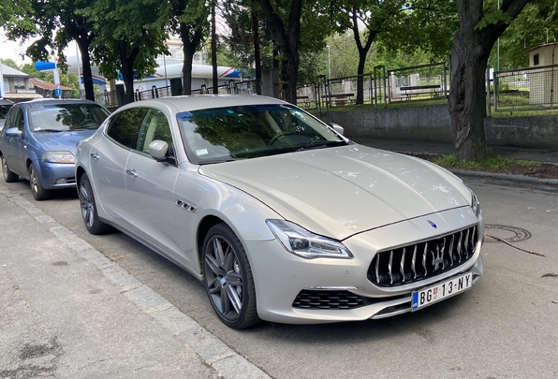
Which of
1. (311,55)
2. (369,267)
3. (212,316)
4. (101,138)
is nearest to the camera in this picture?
(369,267)

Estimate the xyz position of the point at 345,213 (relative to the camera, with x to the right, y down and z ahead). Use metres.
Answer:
(0.43, 0.15, 3.44)

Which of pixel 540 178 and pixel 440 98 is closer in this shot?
pixel 540 178

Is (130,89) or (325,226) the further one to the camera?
(130,89)

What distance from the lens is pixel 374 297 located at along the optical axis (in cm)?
330

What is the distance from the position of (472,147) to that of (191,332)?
8.29m

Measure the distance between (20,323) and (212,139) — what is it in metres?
2.07

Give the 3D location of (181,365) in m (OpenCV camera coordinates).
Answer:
(-0.60, 1.09, 3.37)

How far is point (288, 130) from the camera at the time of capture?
5.09 m

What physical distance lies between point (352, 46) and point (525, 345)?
64.0m

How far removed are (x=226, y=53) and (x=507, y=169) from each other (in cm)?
4122

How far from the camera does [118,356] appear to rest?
3.53m

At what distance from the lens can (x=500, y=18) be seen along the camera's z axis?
946 centimetres

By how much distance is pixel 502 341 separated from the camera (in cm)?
340

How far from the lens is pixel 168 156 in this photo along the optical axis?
460 cm

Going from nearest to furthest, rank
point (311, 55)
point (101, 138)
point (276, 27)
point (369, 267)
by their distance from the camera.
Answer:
1. point (369, 267)
2. point (101, 138)
3. point (276, 27)
4. point (311, 55)

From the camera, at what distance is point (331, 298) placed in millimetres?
3342

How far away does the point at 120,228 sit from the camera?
18.8 ft

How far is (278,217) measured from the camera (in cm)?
340

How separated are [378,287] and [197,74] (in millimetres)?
37862

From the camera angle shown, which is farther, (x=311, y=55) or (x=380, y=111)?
(x=311, y=55)

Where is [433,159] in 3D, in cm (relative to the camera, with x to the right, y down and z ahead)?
(338, -66, 1183)

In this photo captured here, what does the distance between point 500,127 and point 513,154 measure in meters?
1.56
